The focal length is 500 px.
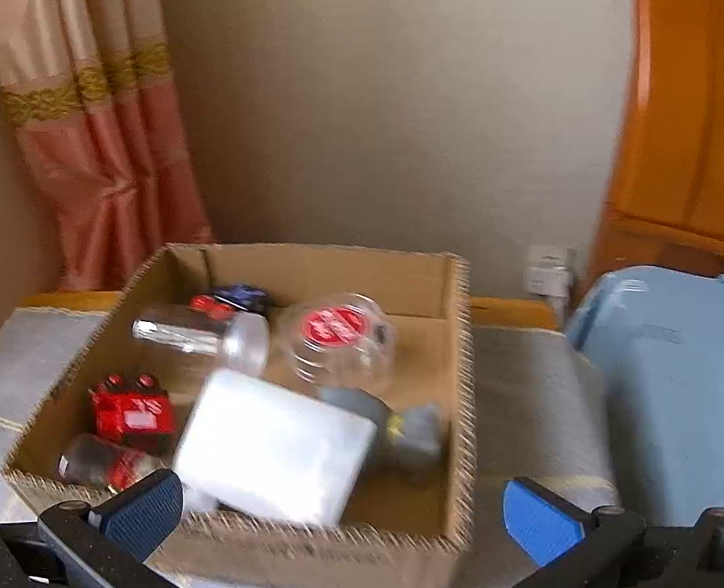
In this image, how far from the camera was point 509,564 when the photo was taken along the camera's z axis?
0.258 meters

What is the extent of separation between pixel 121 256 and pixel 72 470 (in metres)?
0.533

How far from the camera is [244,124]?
0.903m

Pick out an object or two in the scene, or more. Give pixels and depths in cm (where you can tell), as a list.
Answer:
- pink curtain (93,121): 57.6 cm
- red toy car (130,411): 28.5 cm
- open cardboard box (457,370): 28.8 cm
- red label (122,472)
- white translucent plastic container (275,444): 22.4 cm

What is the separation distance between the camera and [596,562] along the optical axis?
0.065m

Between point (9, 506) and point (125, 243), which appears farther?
point (125, 243)

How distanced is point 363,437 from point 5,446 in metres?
0.304

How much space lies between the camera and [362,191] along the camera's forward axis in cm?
95.2

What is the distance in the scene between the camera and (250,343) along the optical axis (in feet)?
1.132

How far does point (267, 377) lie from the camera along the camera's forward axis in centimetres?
36.6

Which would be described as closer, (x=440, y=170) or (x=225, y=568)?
(x=225, y=568)

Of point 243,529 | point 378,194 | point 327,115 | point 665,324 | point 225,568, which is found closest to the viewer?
point 243,529

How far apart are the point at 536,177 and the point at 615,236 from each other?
0.222 m

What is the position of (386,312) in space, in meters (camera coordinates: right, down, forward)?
(0.021, 0.016, 0.427)

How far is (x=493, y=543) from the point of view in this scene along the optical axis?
0.270 metres

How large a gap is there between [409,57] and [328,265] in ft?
1.799

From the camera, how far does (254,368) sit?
1.158 feet

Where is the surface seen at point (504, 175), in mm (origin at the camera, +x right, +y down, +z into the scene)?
(260, -223, 882)
